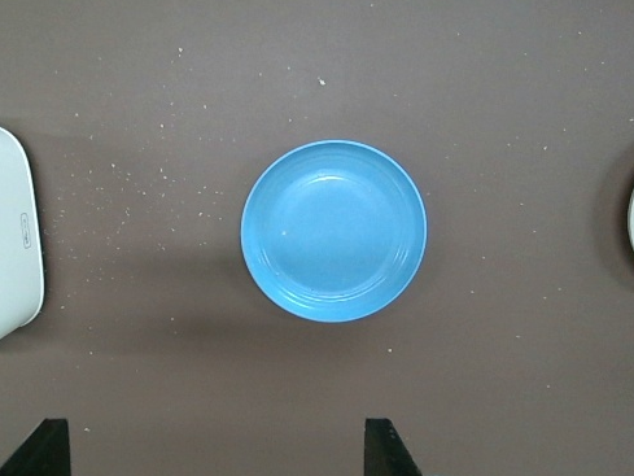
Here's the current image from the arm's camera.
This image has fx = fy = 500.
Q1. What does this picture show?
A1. It shows an empty blue plate on a speckled grey-brown surface, seen from above, with parts of white objects at the sides and dark gripper fingers at the bottom.

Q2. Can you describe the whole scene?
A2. A round blue plate sits empty near the middle of a plain grey-brown surface scattered with small pale specks. A white object with rounded corners is partly in view at the left edge, and a sliver of another white object shows at the right edge. Two dark gripper fingers poke in from the bottom.

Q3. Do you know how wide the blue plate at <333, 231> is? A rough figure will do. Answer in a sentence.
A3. Edge to edge, the blue plate at <333, 231> spans 20 centimetres.

